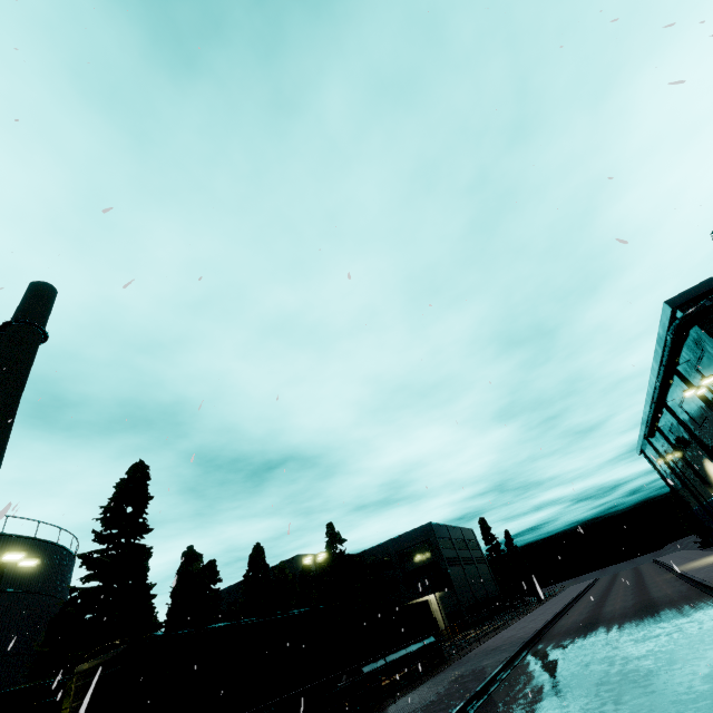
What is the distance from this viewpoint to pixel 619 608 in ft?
87.7

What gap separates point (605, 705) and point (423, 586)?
5504cm

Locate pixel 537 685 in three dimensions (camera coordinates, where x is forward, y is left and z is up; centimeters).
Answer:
(1439, -731, -1329)

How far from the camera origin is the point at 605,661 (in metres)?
14.6

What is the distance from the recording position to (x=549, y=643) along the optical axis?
2252cm

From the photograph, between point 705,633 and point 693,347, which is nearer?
point 705,633

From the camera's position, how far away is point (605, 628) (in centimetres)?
2114

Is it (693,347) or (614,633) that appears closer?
(614,633)

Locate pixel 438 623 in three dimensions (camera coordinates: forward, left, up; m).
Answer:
(47.62, -10.94, -35.64)

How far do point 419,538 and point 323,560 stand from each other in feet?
85.0

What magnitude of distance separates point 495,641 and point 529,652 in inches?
383

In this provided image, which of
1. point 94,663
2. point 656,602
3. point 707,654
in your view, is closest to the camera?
point 707,654

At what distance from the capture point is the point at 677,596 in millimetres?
23672

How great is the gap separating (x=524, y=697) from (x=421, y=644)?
15.0 metres

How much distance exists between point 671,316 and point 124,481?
136 feet

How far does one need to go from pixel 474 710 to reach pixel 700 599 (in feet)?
53.7

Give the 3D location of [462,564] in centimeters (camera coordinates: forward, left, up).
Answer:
(6344, -1893, -3697)

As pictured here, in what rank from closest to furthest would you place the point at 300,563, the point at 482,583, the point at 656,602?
the point at 656,602 → the point at 300,563 → the point at 482,583

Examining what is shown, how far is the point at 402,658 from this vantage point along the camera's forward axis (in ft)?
77.4

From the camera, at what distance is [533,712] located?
11609mm

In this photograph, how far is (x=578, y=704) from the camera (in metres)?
11.0

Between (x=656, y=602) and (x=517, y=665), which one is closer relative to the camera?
(x=517, y=665)

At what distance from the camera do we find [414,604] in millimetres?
28344
